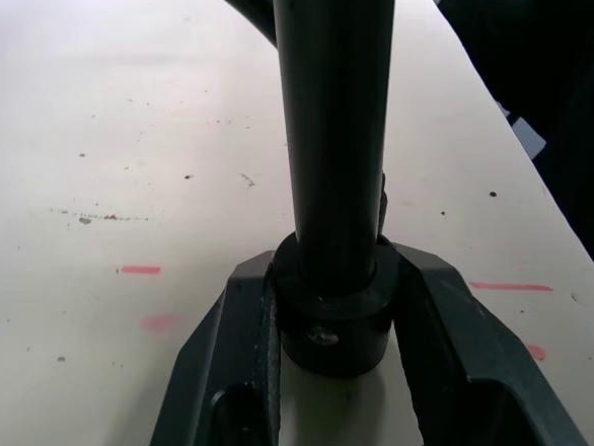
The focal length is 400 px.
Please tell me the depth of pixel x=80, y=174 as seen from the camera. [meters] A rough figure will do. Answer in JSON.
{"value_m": 0.14}
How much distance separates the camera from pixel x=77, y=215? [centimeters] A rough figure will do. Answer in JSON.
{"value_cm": 13}
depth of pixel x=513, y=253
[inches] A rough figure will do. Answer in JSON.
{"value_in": 5}
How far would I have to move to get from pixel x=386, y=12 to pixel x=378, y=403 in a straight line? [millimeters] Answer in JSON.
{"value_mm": 78}
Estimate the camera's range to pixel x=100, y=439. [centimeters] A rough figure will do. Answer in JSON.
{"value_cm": 8}
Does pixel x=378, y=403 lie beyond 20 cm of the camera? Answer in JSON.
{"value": false}
